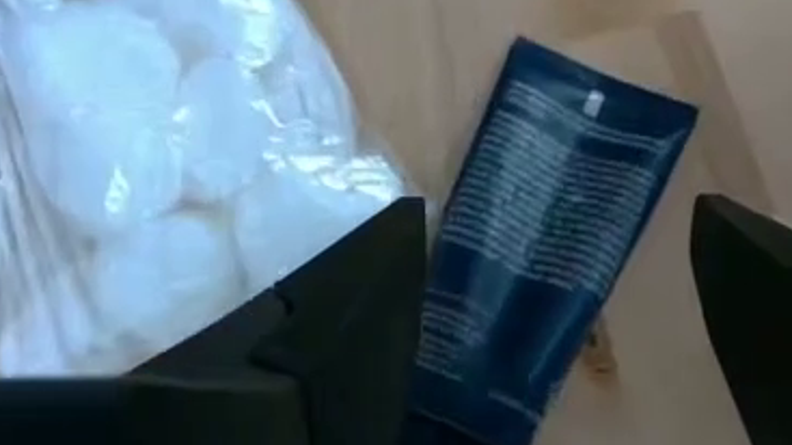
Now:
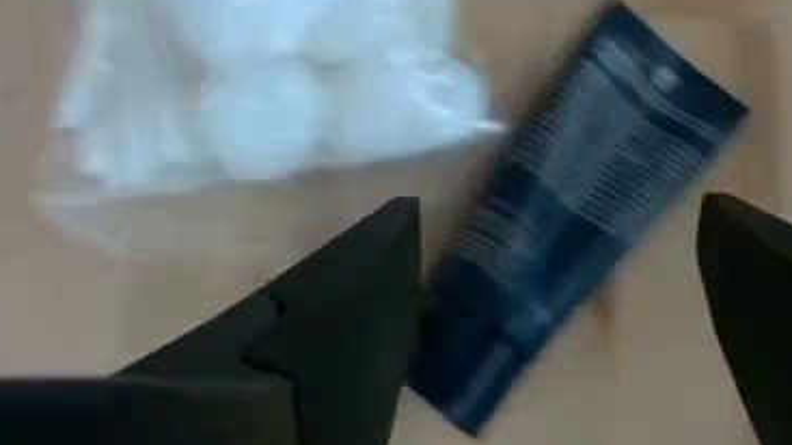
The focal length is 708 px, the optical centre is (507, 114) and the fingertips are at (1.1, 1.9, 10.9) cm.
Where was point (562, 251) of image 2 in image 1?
[522, 325]
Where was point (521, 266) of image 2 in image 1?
[482, 359]
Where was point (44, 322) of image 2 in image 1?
out of view
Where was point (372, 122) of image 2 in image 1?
[276, 241]
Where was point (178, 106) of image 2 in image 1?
[77, 290]
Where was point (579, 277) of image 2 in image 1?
[549, 349]
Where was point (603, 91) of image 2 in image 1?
[528, 138]
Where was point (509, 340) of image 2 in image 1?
out of view
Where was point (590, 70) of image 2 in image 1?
[508, 120]
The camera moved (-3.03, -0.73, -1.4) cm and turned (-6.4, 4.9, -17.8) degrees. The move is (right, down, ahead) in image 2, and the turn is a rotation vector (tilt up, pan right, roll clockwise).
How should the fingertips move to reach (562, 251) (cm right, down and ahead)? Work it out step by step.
Match in image 1: (522, 325)
Lens distortion: small
Corrected for the turn = (522, 325) rotated by (6.4, -4.9, 17.8) degrees = (411, 229)
Shift in x = 411 - 562 = -151 px
Pixels from centre = 411 - 507 = -96 px
Depth = (focal length * move right - pixels from centre * move ahead) / shift = (708 * (-3.03) - (-96) * (-1.4)) / (-151) = (-2145.24 - 134.4) / (-151) = -2279.64 / (-151) = 15.1 cm
Right of the camera = (x - centre x) * depth / focal length = (562 - 507) * 15.1 / 708 = 1.2 cm
Down from the camera = (y - centre y) * depth / focal length = (251 - 114) * 15.1 / 708 = 2.9 cm
Offset = (right, down, depth) - fingertips = (1.2, 2.9, 15.1) - (1.1, 1.9, 10.9) = (0.1, 1.0, 4.2) cm
Between the fingers? no
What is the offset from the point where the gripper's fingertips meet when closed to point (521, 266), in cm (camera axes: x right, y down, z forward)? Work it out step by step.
Match in image 1: (482, 359)
Lens distortion: small
Corrected for the turn = (482, 359) rotated by (6.4, -4.9, 17.8) degrees = (363, 249)
Shift in x = 363 - 521 = -158 px
Pixels from centre = 363 - 507 = -144 px
Depth = (focal length * move right - pixels from centre * move ahead) / shift = (708 * (-3.03) - (-144) * (-1.4)) / (-158) = (-2145.24 - 201.6) / (-158) = -2346.84 / (-158) = 14.9 cm
Right of the camera = (x - centre x) * depth / focal length = (521 - 507) * 14.9 / 708 = 0.3 cm
Down from the camera = (y - centre y) * depth / focal length = (266 - 114) * 14.9 / 708 = 3.2 cm
Offset = (right, down, depth) - fingertips = (0.3, 3.2, 14.9) - (1.1, 1.9, 10.9) = (-0.8, 1.3, 4.0) cm
Between the fingers? no
